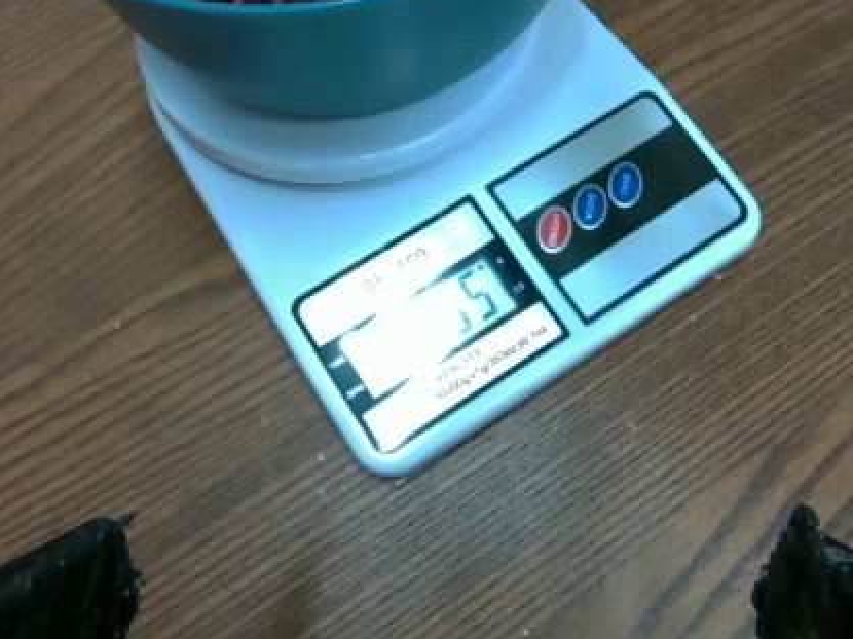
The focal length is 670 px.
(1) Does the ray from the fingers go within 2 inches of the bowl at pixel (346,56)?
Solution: no
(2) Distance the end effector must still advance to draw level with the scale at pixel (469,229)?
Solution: 13.4 centimetres
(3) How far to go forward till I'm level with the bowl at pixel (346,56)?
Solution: 9.5 centimetres
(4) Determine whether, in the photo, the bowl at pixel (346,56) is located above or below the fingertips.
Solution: above
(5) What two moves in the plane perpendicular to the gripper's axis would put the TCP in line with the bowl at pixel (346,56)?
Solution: 2.6 centimetres left, 6.0 centimetres up
